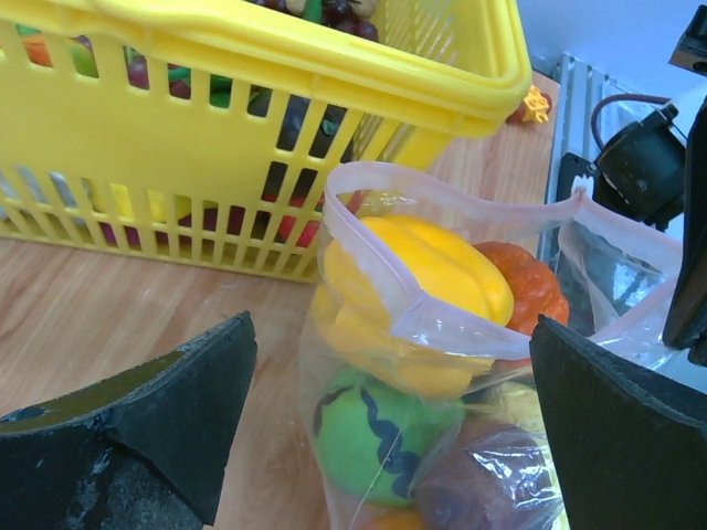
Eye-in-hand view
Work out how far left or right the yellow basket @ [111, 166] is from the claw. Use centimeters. 14.1 cm to the left
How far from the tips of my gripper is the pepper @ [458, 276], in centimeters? 6.4 cm
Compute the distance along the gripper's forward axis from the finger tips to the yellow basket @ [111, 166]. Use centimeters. 10.7 cm
